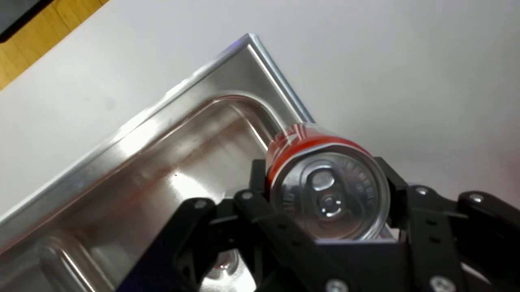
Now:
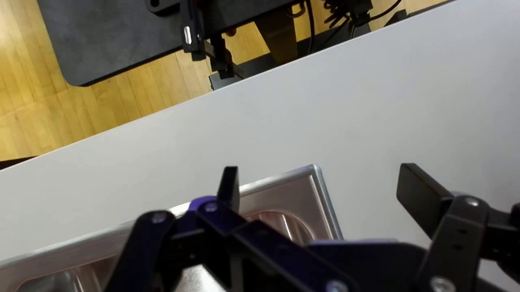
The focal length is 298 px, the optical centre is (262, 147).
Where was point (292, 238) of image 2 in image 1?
[252, 118]
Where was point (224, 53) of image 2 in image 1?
out of view
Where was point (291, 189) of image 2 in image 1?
[234, 66]
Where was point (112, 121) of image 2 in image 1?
hidden
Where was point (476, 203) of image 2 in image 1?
on the gripper
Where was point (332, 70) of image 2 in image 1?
out of view
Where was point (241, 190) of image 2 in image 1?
[184, 86]
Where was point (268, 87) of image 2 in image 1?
out of view
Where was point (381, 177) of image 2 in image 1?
[320, 22]
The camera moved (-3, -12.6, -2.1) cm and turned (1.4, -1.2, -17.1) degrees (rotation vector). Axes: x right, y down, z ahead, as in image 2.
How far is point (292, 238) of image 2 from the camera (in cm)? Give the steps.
In image 1: (252, 118)
Lens distortion: small
With the camera's turn undone = (252, 118) rotated by (-1.4, 1.2, 17.1) degrees = (266, 125)
Parallax in y = 125 − 238 = -113 px
Pixels from centre = 125 − 147 = -22 px
Depth = (focal length × move down − pixels from centre × move ahead) ÷ parallax = (298 × (-12.6) − (-22) × (-2.1)) ÷ (-113) = (-3754.8 − 46.2) ÷ (-113) = -3801 ÷ (-113) = 33.6 cm
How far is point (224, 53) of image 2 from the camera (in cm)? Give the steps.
In image 1: out of view, so can't triangulate
Depth by eye ≈ 39.2 cm
